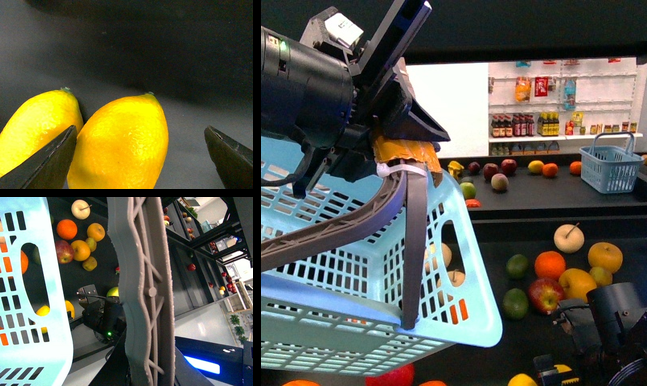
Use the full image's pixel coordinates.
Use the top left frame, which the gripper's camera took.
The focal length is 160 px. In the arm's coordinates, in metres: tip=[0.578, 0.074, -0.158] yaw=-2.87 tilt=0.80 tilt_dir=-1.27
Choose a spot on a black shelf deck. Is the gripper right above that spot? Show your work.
Black shelf deck: pixel (166, 51)
Where the gripper would land: (138, 131)
Offset right in the picture ≈ 0.028 m
Offset up in the picture ≈ 0.076 m
Picture right, in the arm's axes = (cos(yaw), sin(yaw)) = (cos(-2.87), sin(-2.87)) = (-0.963, -0.268)
Picture up, in the arm's axes = (-sin(yaw), cos(yaw)) = (0.268, -0.963)
Move = offset right × picture right + offset up × picture up = 0.028 × (-0.963, -0.268) + 0.076 × (0.268, -0.963) = (-0.007, -0.081) m
New position = tip + move = (0.578, 0.074) + (-0.007, -0.081) = (0.571, -0.007) m
Length of the move = √((-0.007)² + (-0.081)²) = 0.081 m
Lined up (within 0.02 m)? 0.081 ≥ 0.02, so no
